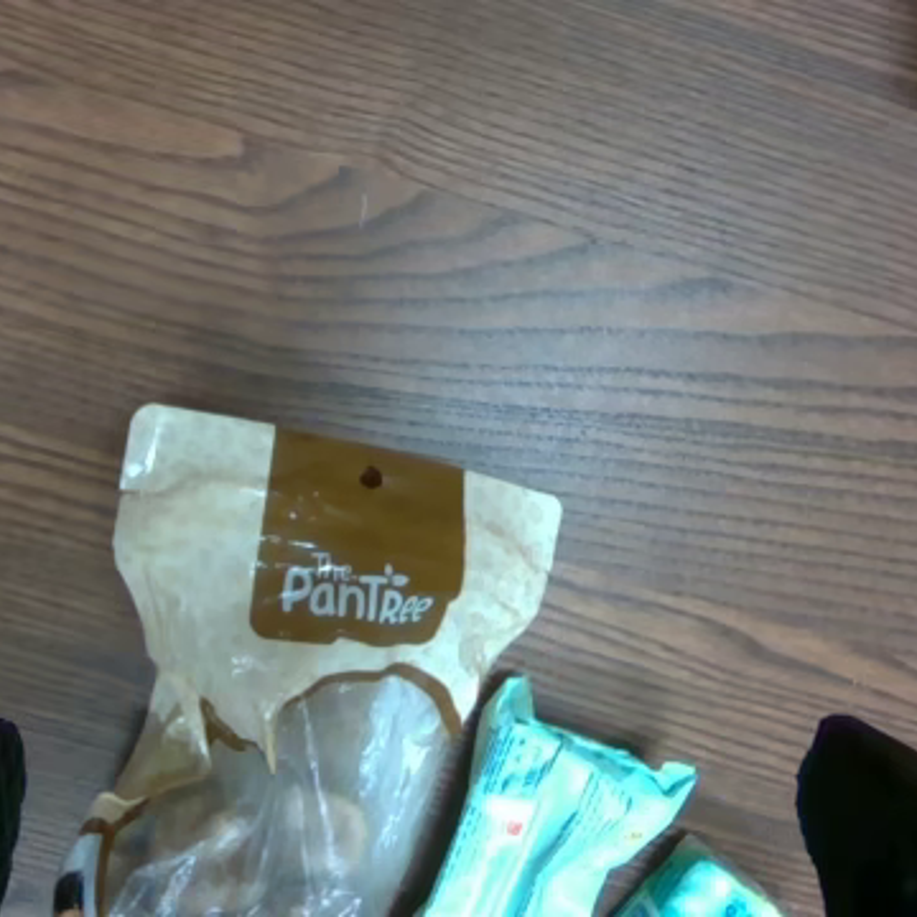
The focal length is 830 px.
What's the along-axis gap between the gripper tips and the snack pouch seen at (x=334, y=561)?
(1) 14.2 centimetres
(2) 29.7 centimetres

1

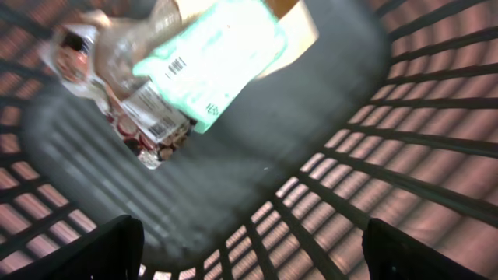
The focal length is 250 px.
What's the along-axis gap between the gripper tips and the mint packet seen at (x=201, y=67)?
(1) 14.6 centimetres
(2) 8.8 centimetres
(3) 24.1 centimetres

1

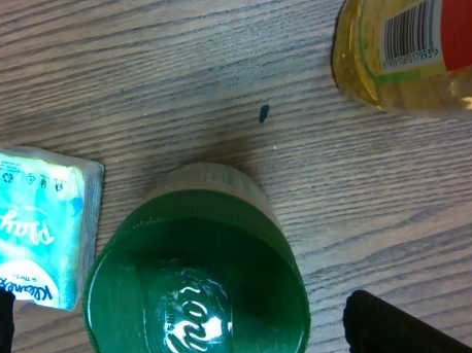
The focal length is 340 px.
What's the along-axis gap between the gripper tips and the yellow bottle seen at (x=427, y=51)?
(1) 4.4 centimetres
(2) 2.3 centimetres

2

